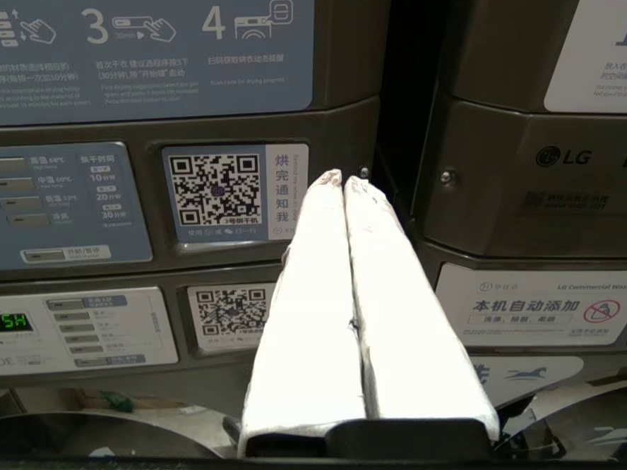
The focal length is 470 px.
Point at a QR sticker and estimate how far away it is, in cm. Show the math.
Position in the image: (217, 190)
Edge pixels: (173, 191), (260, 188)
Apparent span = sqrt((260 - 173)^2 + (191 - 188)^2) = 87 px
Real span: about 6.1 cm
Depth = focal length * real span / apparent span = 470 * 6.1 / 87 = 33.0 cm
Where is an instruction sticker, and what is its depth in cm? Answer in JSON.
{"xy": [512, 308], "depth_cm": 43.1}
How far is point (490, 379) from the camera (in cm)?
50.2
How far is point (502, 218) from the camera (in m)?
0.364
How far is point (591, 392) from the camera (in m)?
0.550
